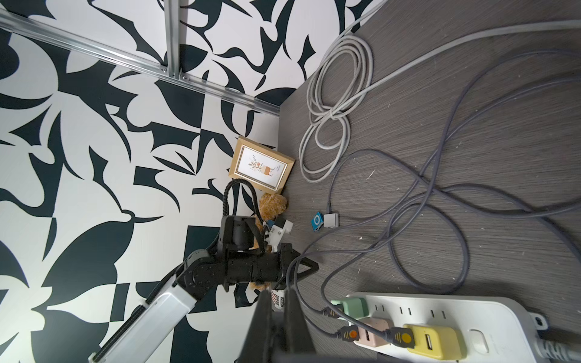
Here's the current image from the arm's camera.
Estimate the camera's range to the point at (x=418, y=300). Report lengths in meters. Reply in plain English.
Measured from the camera, the point at (x=418, y=300) is 0.269 m away.
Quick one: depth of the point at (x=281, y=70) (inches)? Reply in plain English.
Measured from the camera, the point at (x=281, y=70) is 25.8 in away.
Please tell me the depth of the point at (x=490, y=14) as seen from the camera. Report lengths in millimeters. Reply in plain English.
From where the picture was taken, the point at (x=490, y=14) is about 258 mm away.
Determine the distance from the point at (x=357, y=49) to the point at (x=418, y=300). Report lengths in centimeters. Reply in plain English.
The real-world distance between the point at (x=357, y=49) and the point at (x=418, y=300) is approximately 46.4 cm.
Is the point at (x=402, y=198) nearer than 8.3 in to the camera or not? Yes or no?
No.
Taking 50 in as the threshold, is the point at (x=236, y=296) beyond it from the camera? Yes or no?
No.
